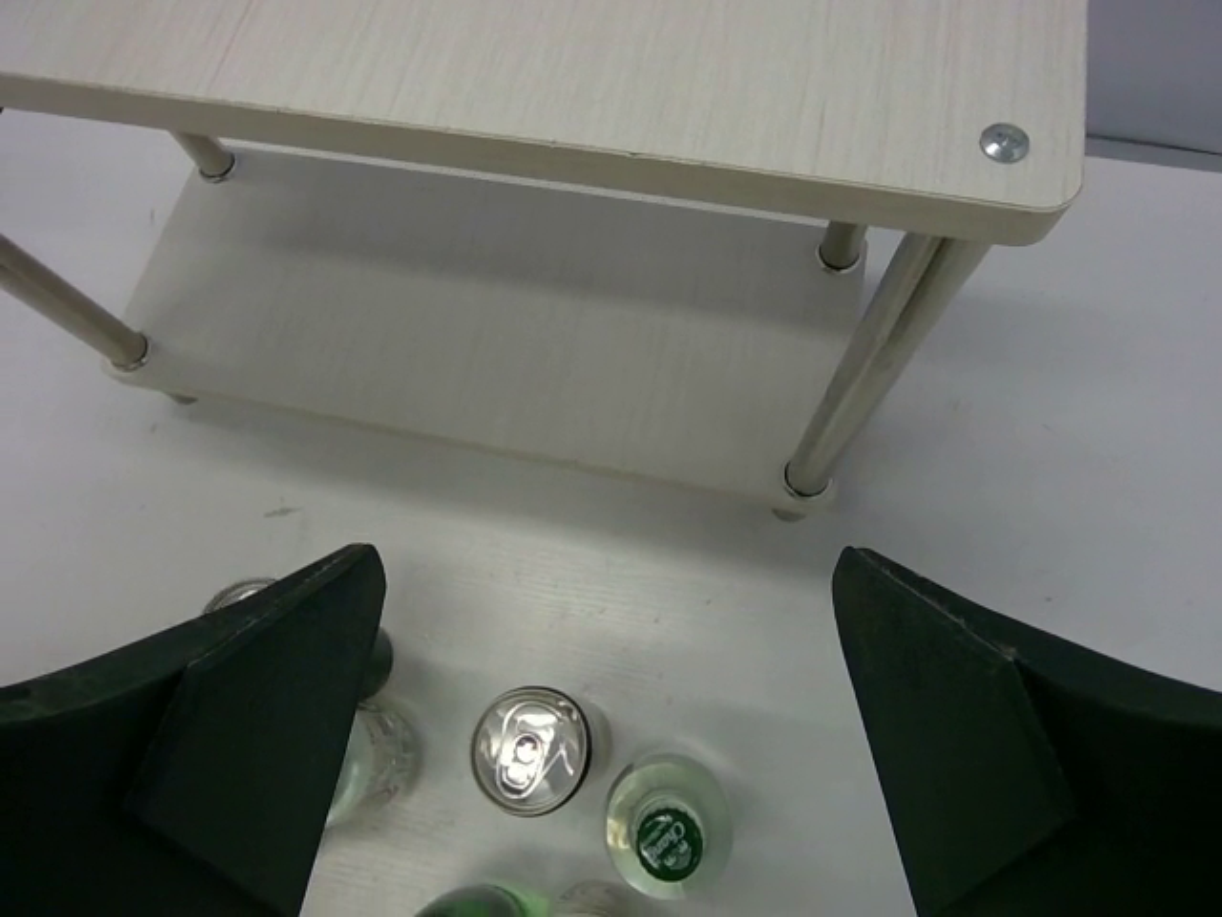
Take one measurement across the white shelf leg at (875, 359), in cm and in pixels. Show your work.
Physical size ≈ 2.2 cm
Edges: (849, 342), (898, 375)
Apparent size = √((898 − 849)² + (375 − 342)²) = 59 px
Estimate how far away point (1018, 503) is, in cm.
50.6
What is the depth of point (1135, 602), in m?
0.48
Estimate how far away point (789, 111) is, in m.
0.20
